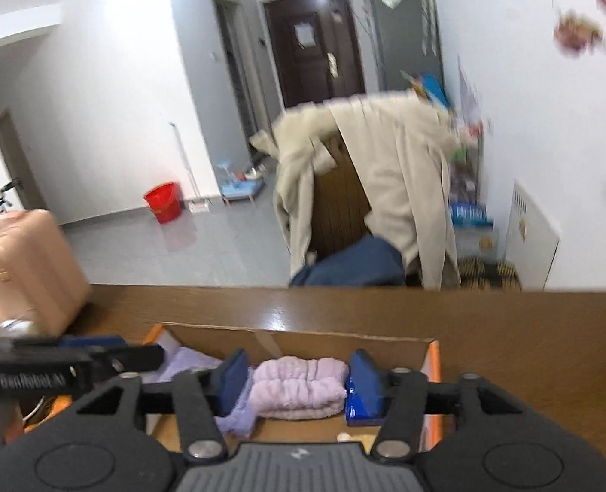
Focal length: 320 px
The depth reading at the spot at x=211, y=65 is 2.60 meters.
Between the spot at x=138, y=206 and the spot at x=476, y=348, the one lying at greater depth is the spot at x=138, y=206.
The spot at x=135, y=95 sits 2.34 meters from the camera.
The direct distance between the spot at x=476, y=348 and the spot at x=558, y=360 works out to 0.12 meters.
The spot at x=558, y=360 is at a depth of 0.28 meters.
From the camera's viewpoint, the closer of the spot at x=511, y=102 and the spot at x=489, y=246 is the spot at x=511, y=102.
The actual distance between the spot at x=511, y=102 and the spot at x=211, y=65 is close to 2.58 meters.
